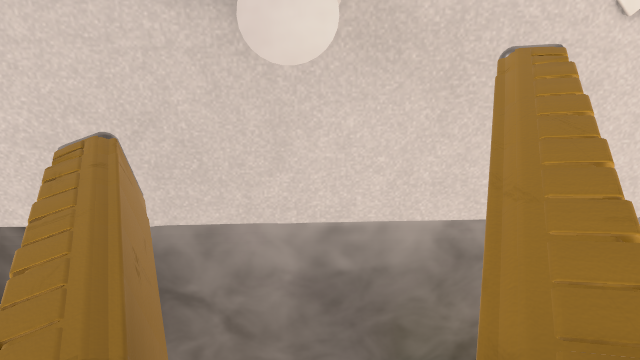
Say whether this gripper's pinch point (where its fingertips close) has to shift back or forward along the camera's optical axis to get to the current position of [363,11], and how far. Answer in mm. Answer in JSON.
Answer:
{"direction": "forward", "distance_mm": 238}

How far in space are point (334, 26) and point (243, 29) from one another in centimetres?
5.0

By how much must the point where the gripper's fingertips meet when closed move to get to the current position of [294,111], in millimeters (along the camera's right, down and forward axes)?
(-19, -43, 279)

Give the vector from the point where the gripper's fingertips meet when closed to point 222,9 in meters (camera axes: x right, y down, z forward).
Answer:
(-0.073, -0.118, 0.234)

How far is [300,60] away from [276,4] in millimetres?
35

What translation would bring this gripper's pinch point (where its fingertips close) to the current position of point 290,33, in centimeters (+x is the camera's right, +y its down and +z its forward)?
(-1.3, -6.3, 10.9)

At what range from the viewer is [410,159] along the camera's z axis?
0.475 m

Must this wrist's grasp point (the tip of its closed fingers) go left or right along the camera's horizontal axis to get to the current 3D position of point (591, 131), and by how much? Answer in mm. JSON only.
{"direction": "right", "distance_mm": 58}

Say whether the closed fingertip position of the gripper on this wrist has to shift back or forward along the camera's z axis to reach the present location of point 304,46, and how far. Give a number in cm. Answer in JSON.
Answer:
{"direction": "forward", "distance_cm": 11.6}

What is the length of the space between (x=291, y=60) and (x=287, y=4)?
33mm

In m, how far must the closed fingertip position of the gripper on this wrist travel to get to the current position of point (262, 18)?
0.130

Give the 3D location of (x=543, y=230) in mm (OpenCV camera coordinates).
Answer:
(36, 8, 81)

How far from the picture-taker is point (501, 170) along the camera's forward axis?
0.102 m

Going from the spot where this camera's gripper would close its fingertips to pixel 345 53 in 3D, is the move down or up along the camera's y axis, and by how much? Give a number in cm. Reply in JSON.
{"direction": "up", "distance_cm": 8.8}

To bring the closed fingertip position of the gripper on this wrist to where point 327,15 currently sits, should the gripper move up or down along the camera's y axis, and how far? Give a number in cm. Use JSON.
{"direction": "up", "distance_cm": 7.3}

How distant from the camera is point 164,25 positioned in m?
0.406

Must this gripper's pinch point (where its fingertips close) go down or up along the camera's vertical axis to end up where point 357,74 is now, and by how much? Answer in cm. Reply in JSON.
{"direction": "up", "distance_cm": 7.2}

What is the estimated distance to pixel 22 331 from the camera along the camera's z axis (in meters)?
0.085

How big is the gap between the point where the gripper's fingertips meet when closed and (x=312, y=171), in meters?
0.309

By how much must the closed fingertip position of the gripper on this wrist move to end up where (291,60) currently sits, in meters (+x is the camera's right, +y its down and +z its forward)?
(-0.013, -0.051, 0.122)
